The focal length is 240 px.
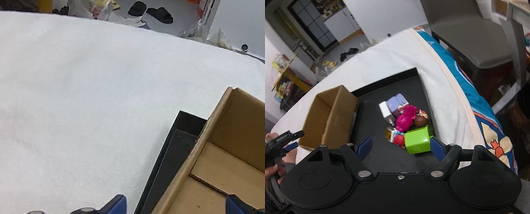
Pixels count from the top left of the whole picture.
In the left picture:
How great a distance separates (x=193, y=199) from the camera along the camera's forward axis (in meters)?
0.24

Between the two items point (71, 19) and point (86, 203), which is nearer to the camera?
point (86, 203)

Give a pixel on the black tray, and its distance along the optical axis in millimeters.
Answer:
(161,160), 286 millimeters

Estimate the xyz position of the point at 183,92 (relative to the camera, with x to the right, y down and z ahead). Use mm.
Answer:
(89, -26, 406)

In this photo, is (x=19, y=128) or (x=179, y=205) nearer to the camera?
(x=179, y=205)

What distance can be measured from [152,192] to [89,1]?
1.39 metres

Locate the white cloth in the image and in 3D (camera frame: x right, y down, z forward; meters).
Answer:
(69, 90), at (-0.105, -0.028, 0.384)

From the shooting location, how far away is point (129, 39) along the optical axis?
20.88 inches

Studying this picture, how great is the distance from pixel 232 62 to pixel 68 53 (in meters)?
0.36

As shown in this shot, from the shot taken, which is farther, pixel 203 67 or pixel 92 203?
pixel 203 67

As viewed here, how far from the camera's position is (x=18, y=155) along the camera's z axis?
28.3cm

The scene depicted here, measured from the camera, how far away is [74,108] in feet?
1.16

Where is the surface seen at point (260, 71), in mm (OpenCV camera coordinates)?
(303, -97, 506)

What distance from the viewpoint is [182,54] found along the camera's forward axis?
50.4cm

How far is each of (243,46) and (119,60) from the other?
1.24 m

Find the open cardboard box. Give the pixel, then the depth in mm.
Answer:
(243,185), 257 mm

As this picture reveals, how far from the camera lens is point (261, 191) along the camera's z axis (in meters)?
0.25

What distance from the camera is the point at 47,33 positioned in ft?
1.77

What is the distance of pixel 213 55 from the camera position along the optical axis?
0.52 m

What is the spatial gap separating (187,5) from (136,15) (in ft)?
2.22
